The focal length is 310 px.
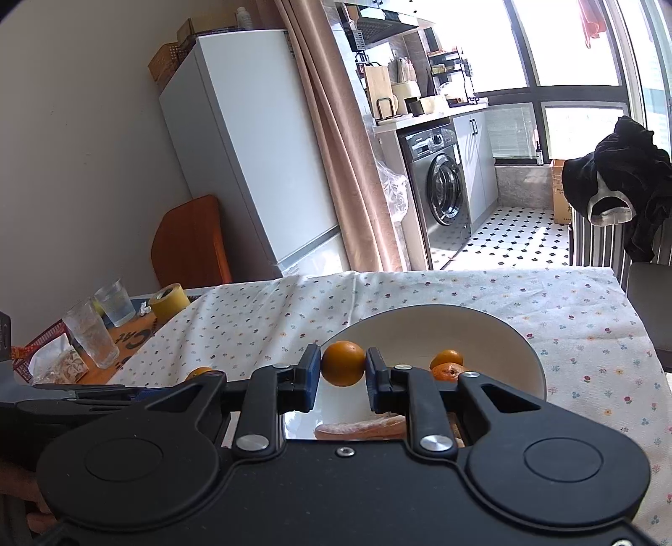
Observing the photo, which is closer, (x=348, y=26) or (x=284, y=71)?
(x=284, y=71)

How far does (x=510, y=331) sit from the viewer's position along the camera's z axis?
9.31 inches

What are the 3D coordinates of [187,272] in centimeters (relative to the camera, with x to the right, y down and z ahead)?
(-63.3, -1.9, 114.5)

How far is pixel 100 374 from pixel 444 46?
3.040 m

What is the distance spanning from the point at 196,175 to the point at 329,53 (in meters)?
0.735

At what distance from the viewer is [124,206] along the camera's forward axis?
108.5 centimetres

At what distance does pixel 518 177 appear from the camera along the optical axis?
7.374 feet

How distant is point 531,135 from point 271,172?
2.203 meters

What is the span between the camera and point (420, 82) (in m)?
2.275

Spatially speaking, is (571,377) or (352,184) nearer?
(571,377)

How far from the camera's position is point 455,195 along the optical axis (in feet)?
6.044

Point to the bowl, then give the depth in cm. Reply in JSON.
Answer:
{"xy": [496, 332], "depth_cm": 24.7}

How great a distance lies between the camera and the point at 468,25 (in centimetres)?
182.8

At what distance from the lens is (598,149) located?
706 millimetres

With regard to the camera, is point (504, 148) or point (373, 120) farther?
point (504, 148)

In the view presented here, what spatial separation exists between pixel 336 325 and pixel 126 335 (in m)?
0.500

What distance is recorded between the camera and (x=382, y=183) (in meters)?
1.354

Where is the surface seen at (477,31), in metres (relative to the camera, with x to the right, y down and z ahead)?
(1.091, -2.026, 1.815)
